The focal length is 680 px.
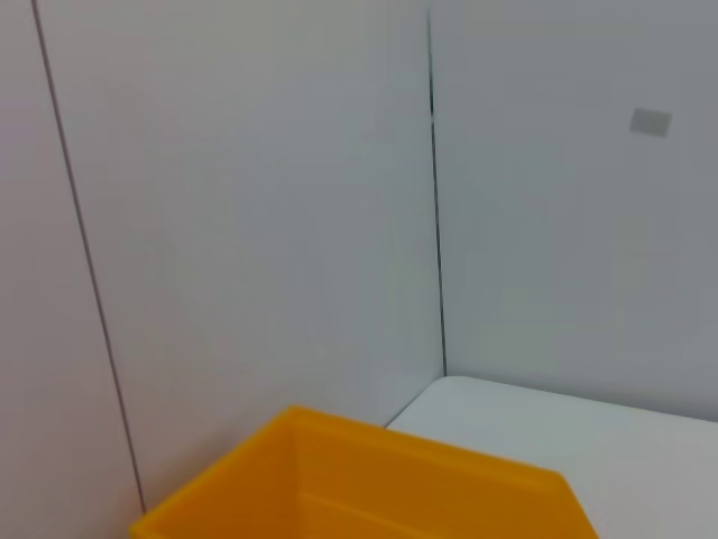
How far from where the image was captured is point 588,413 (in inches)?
25.39

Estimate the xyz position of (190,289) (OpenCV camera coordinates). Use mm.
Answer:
(-102, 11, 431)

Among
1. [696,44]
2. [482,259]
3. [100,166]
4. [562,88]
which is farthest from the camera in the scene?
[482,259]

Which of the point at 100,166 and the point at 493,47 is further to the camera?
the point at 493,47

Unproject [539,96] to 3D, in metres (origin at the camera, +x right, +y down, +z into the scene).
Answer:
(0.170, -0.160, 0.621)

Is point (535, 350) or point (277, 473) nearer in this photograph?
point (277, 473)

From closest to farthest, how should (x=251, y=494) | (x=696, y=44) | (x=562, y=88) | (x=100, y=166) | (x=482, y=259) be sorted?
(x=100, y=166) < (x=251, y=494) < (x=696, y=44) < (x=562, y=88) < (x=482, y=259)

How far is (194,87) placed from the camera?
0.419 metres

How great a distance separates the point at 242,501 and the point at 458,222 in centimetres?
38.3

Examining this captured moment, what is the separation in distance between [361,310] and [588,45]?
299mm

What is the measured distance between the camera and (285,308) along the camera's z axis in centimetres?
51.3

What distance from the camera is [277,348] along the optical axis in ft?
1.674

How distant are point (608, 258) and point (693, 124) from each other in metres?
0.136

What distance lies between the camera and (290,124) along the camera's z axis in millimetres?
497

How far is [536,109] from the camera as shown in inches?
24.65

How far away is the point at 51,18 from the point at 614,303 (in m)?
0.521

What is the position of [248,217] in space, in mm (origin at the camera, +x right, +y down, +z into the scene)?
(-71, -38, 470)

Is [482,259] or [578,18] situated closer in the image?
[578,18]

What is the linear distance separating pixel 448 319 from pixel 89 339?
17.29 inches

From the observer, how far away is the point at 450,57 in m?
0.651

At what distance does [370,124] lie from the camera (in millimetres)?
588

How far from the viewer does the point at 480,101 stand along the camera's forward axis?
649mm

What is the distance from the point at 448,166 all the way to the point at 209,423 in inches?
14.28
